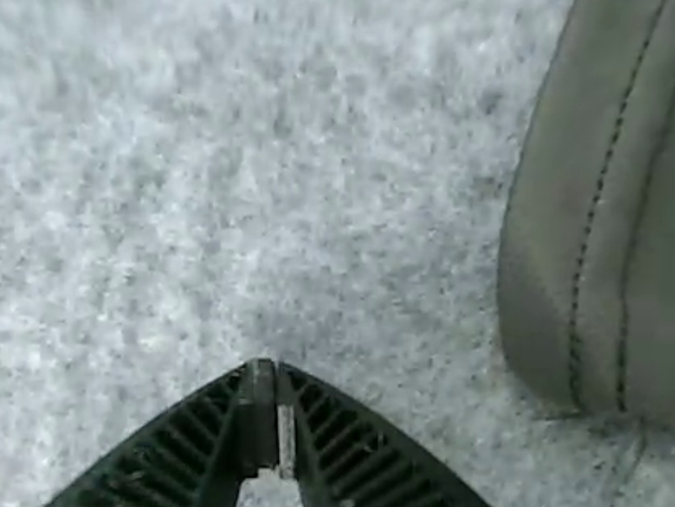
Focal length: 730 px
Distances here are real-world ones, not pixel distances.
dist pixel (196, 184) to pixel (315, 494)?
5.4 centimeters
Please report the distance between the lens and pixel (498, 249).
12.5 centimeters
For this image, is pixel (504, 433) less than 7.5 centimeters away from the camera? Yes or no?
no
